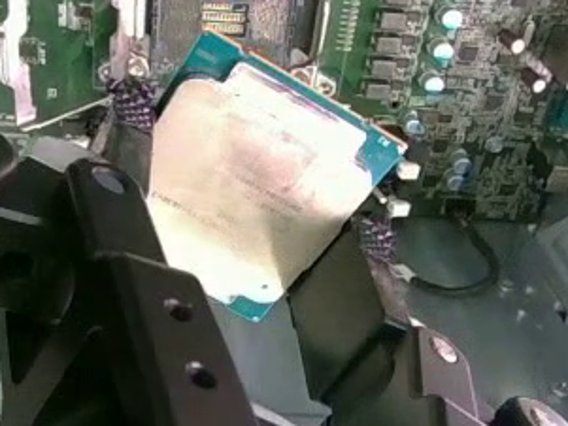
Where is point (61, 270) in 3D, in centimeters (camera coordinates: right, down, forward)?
(-3.1, 0.8, 10.3)

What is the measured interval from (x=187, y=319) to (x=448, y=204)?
0.300m

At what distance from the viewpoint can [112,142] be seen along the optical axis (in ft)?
0.423

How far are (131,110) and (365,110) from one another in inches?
8.58

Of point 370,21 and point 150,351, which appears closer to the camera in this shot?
point 150,351

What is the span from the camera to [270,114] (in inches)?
5.39

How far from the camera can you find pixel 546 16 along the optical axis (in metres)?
0.326

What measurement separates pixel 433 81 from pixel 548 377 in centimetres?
12.8

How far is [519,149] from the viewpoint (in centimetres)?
36.1

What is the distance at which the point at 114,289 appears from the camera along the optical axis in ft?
0.278

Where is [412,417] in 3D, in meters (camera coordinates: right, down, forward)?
(0.017, 0.028, 0.105)

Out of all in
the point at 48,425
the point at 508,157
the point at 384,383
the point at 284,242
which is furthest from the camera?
the point at 508,157

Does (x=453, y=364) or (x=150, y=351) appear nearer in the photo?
(x=150, y=351)

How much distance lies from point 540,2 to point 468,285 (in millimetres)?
120

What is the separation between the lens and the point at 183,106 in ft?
0.442

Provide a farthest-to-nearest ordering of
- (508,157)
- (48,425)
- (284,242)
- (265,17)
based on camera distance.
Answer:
(508,157) → (265,17) → (284,242) → (48,425)

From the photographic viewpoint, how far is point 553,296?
30.9 centimetres

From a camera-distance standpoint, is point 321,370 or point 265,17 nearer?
point 321,370

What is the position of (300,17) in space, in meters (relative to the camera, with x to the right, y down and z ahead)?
(0.006, -0.080, 0.315)

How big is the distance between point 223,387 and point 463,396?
0.048 m

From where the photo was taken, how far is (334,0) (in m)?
0.313

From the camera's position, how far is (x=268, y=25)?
314 mm

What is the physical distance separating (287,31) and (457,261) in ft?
0.420
